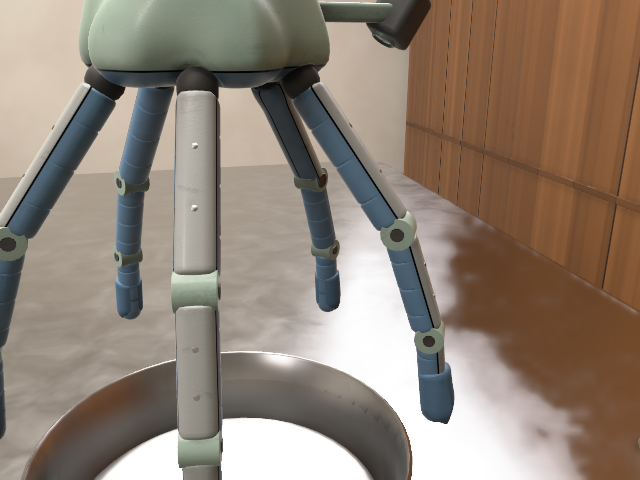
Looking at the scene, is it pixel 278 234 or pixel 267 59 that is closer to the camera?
pixel 267 59

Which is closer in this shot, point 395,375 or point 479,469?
point 479,469

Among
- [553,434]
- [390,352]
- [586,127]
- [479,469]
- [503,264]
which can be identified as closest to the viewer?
[479,469]

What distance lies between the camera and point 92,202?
116.5 cm

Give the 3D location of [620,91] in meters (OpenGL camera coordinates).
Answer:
(0.607, 0.300, -1.239)

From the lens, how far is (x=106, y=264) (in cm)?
85.8

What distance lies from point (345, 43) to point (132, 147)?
222.3 centimetres

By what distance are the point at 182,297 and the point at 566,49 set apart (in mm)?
1422

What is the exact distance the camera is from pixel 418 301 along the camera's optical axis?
0.252 meters

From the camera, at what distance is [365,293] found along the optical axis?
30.19 inches

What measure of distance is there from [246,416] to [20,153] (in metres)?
2.159

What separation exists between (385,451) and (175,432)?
0.132 meters

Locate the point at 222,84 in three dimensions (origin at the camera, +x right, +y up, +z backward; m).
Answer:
(-0.034, 0.054, -0.212)

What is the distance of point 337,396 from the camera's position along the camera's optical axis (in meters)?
0.359

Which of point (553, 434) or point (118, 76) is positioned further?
point (553, 434)

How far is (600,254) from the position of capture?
133.4 centimetres

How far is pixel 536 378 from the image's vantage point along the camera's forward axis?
58.1 cm

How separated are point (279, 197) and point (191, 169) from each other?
101.2cm

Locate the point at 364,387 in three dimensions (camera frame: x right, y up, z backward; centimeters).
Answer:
(2.5, -8.2, -34.3)

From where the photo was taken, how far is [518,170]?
63.71 inches

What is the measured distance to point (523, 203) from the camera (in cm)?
160.8

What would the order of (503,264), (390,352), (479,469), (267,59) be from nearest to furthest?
1. (267,59)
2. (479,469)
3. (390,352)
4. (503,264)

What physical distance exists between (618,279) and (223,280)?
89.4 centimetres
